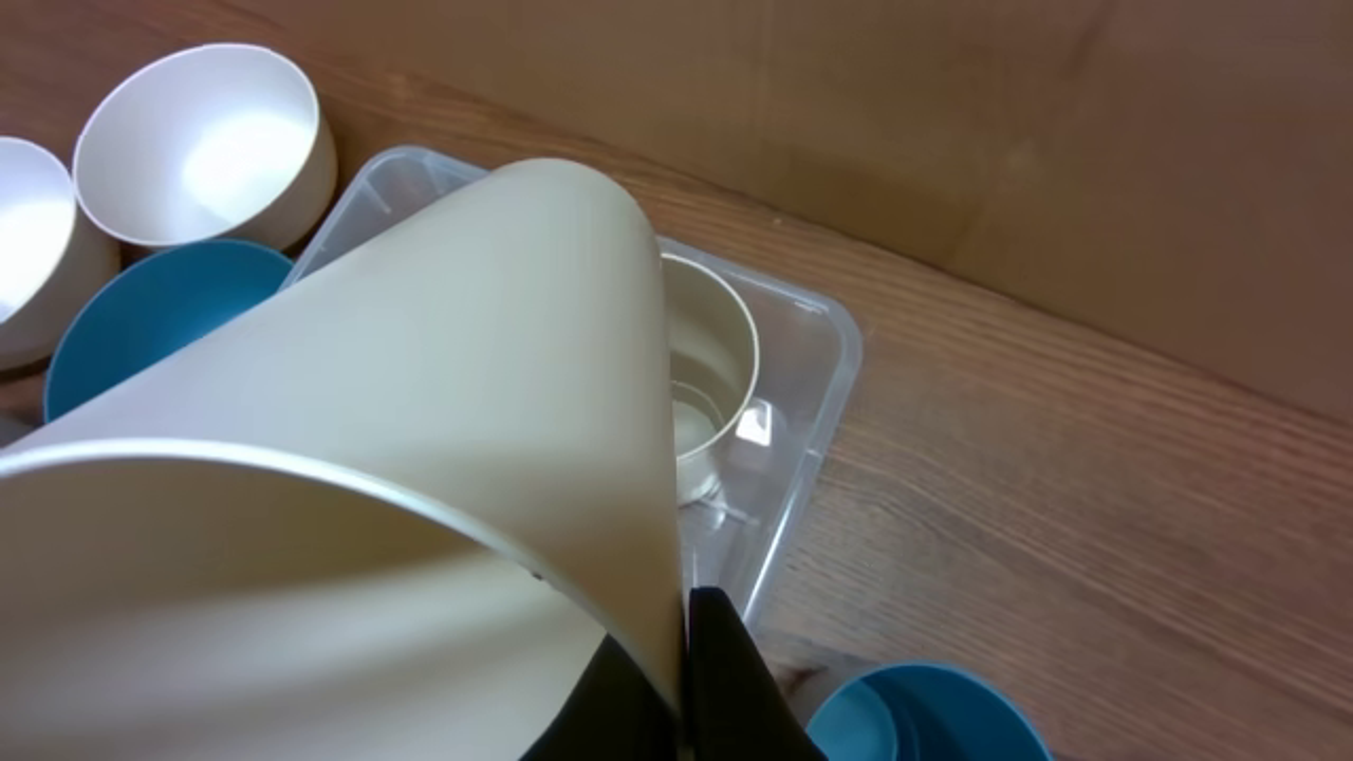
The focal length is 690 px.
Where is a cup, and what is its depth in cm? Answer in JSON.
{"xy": [204, 149], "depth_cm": 53.0}
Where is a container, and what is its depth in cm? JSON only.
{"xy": [740, 521], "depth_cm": 42.0}
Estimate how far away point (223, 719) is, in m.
0.11
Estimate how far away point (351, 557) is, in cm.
13.7
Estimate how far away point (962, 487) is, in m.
0.42
